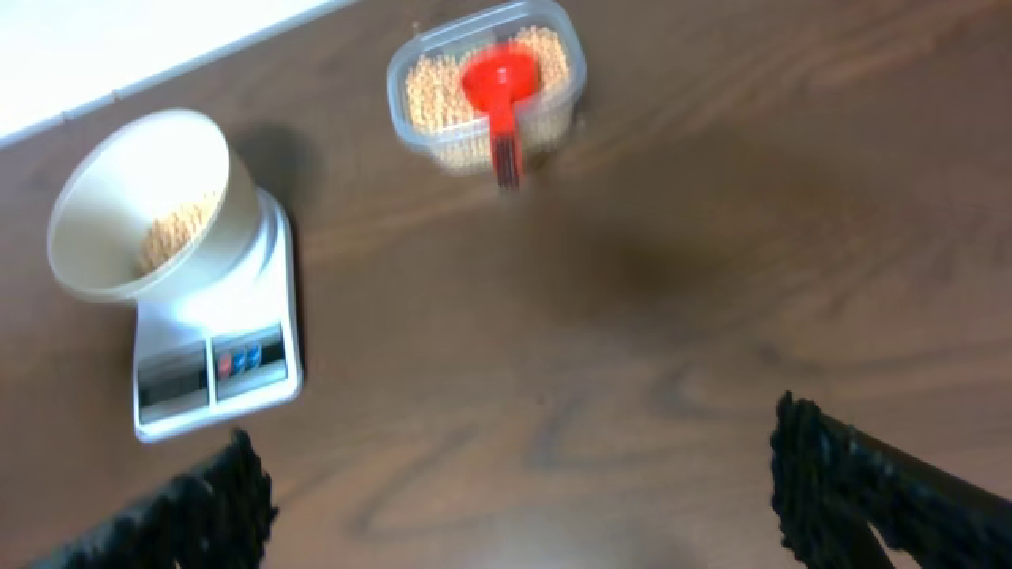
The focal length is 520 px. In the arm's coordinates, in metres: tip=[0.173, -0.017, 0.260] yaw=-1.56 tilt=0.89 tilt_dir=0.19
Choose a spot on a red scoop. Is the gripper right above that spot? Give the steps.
Red scoop: at (500, 73)
Where the gripper would land: (592, 510)
Gap right in the picture: about -0.046 m
Gap up in the picture: about 0.322 m
Picture right, in the arm's axes = (cos(yaw), sin(yaw)) = (cos(-1.56), sin(-1.56)) = (0.011, -1.000)
Picture up, in the arm's axes = (-sin(yaw), cos(yaw)) = (1.000, 0.011)
Move = gap right * picture right + gap up * picture up = -0.046 * (0.011, -1.000) + 0.322 * (1.000, 0.011) = (0.321, 0.050) m
Target = tip + move = (0.173, -0.017) + (0.321, 0.050) = (0.494, 0.033) m
Length of the move = sqrt(0.321^2 + 0.050^2) = 0.325 m
Lined up (within 0.02 m)? 0.325 >= 0.02, so no
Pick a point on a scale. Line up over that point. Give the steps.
Scale: at (215, 342)
Where the gripper would land: (592, 510)
Gap right in the picture: about -0.302 m
Gap up in the picture: about 0.128 m
Picture right, in the arm's axes = (cos(yaw), sin(yaw)) = (cos(-1.56), sin(-1.56)) = (0.011, -1.000)
Picture up, in the arm's axes = (-sin(yaw), cos(yaw)) = (1.000, 0.011)
Move = gap right * picture right + gap up * picture up = -0.302 * (0.011, -1.000) + 0.128 * (1.000, 0.011) = (0.125, 0.303) m
Target = tip + move = (0.173, -0.017) + (0.125, 0.303) = (0.298, 0.286) m
Length of the move = sqrt(0.125^2 + 0.303^2) = 0.328 m
Already lined up (within 0.02 m)? 0.328 >= 0.02, so no
